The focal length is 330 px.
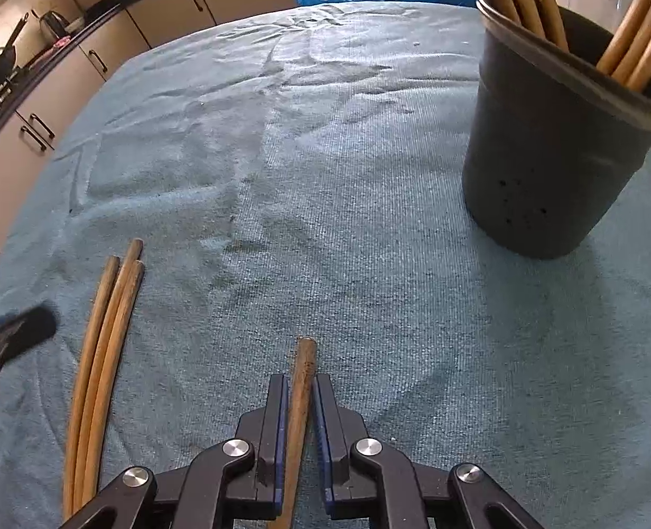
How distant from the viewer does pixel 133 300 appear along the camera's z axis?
0.157m

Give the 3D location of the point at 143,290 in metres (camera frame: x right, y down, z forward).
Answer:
(-0.100, 0.013, 0.160)

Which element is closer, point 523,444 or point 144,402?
point 523,444

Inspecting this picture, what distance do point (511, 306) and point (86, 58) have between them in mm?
1433

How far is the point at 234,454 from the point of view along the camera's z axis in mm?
66

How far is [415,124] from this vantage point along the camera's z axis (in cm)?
18.5

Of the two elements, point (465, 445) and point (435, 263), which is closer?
point (465, 445)

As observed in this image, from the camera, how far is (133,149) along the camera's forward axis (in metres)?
0.229

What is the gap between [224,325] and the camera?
14.3 centimetres

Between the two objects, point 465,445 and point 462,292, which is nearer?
point 465,445

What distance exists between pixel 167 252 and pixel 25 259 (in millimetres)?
185

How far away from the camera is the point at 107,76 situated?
92.4cm

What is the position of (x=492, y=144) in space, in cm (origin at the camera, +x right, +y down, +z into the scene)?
(6.7, -4.9, 11.1)

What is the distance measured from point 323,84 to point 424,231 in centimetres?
14.7

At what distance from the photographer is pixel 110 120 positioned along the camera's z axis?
10.82 inches

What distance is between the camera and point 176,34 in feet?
3.599

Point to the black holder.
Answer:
[560,146]

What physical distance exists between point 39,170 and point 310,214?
1.078 meters
